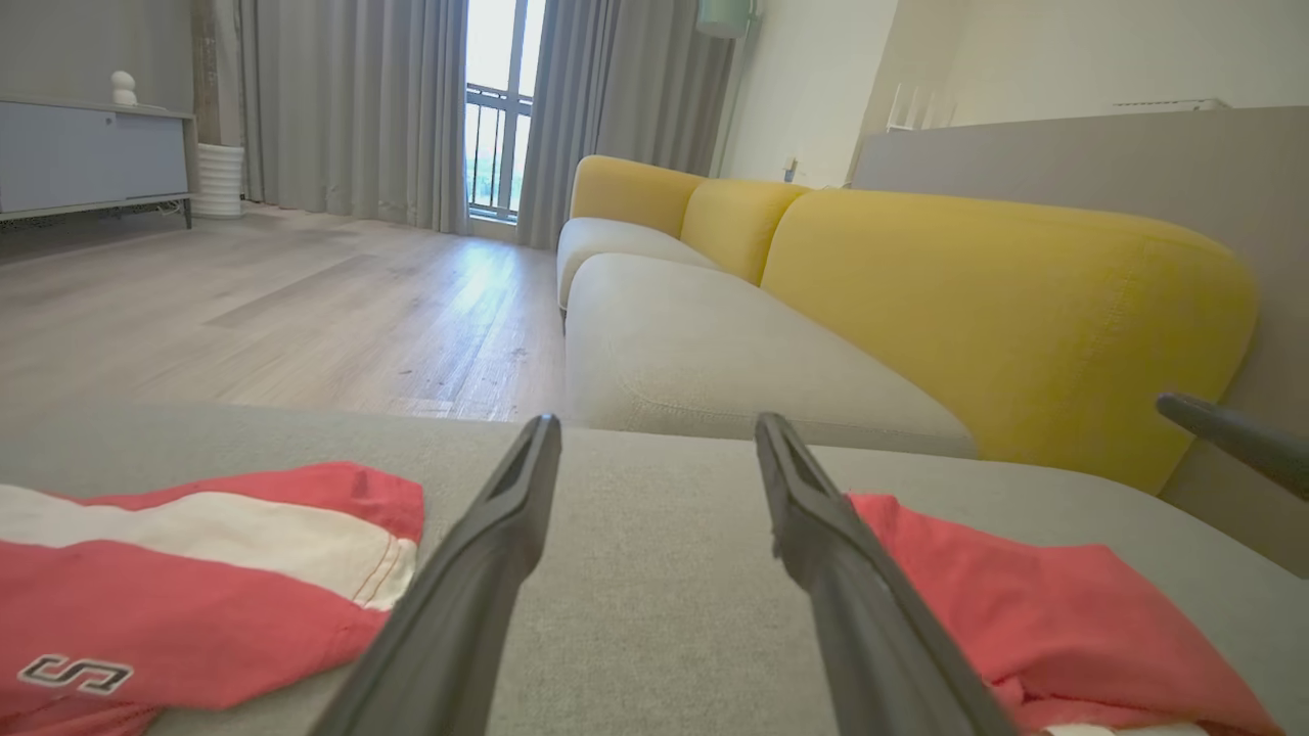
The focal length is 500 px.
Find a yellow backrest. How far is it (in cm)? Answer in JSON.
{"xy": [1051, 313], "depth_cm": 68.9}
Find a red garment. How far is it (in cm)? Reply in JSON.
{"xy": [1088, 652], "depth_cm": 20.3}
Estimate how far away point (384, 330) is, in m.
1.55
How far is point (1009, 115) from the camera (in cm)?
145.4
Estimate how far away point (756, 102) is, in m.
2.82
